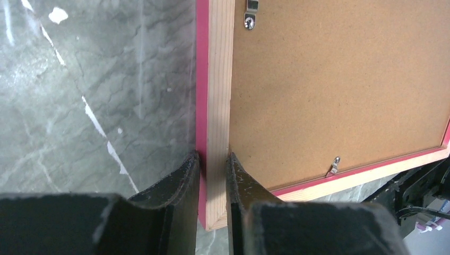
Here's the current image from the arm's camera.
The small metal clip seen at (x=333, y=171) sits 4.6 inches from the gripper's fingertips.
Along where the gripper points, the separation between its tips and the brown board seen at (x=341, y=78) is 2.3 inches.
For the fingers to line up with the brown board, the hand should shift 3.7 inches right.
